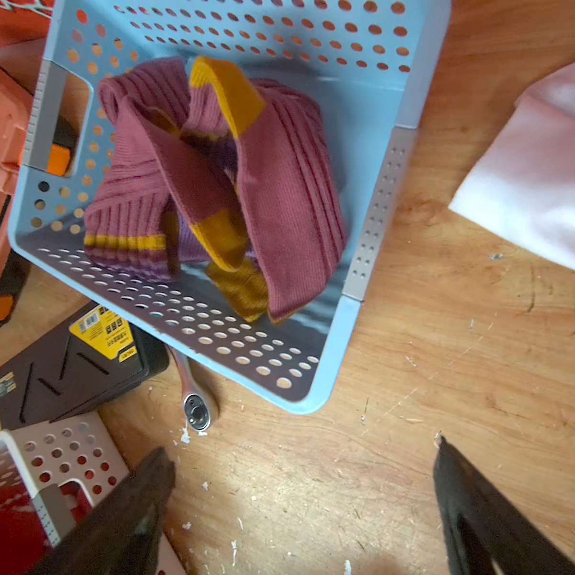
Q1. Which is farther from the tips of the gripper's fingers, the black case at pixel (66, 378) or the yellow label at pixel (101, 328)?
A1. the black case

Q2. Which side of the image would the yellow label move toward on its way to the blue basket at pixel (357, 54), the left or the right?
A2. right

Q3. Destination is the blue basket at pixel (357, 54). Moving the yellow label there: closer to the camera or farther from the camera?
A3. closer

